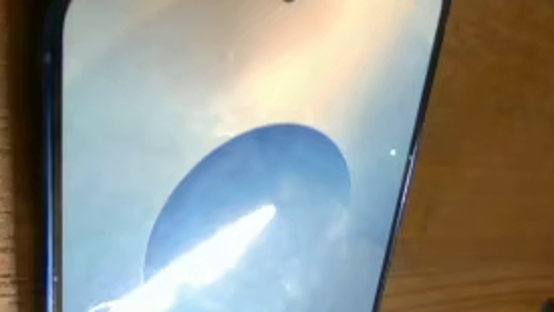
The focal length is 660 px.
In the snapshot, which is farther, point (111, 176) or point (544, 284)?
point (544, 284)

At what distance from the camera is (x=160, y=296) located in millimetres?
109

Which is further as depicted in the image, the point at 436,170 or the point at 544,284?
the point at 544,284

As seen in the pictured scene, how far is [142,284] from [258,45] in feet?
0.14

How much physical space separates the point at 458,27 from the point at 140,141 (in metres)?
0.08

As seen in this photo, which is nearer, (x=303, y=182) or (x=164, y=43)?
(x=164, y=43)

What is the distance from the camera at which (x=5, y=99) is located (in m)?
0.09

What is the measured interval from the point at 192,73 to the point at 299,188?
0.03 metres

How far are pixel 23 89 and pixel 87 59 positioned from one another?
0.01m

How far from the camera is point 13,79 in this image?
0.288ft

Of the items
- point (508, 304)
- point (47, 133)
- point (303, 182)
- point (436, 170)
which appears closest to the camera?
point (47, 133)

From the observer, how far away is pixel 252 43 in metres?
0.10

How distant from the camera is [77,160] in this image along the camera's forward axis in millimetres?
90

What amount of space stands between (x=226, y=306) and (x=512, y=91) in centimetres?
8.8

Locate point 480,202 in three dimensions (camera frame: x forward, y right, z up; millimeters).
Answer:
(172, 52, -12)

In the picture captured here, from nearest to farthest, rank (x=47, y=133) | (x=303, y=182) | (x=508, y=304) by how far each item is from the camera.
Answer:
(x=47, y=133)
(x=303, y=182)
(x=508, y=304)

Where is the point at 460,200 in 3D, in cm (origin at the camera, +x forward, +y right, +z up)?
(16.6, 4.5, -1.1)

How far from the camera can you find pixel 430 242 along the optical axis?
0.546 feet

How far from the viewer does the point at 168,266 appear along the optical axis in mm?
107

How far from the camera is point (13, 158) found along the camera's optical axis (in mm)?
93

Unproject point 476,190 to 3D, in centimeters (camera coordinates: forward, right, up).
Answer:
(16.9, 5.0, -0.8)

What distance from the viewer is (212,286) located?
11.4 cm

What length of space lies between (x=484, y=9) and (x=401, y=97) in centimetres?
3.5
